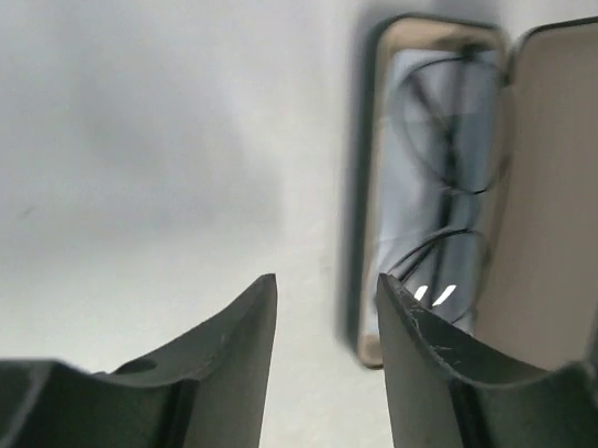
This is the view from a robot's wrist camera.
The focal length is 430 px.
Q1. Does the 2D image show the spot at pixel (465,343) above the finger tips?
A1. no

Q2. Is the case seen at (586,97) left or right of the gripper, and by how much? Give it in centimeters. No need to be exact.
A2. 10cm to the right

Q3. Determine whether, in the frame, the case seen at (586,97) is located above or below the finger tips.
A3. above

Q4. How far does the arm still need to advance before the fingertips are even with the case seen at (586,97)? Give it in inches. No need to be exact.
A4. around 2in

